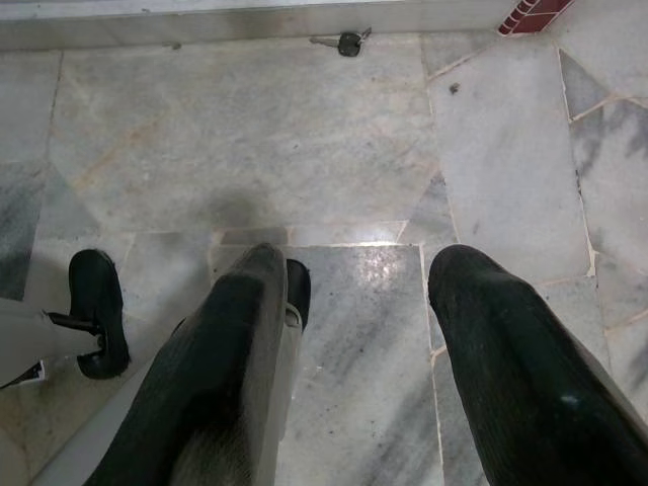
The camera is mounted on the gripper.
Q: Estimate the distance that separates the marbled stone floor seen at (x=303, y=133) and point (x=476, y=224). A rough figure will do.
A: around 0.30 metres
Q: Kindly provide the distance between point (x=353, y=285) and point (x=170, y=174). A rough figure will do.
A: around 0.33 metres
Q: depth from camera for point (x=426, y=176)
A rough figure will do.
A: around 0.63 metres
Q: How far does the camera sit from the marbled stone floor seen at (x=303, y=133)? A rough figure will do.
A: around 0.64 metres
